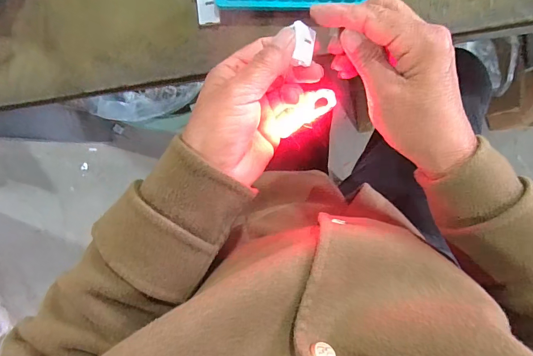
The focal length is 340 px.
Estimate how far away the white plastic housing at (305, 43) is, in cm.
24.7
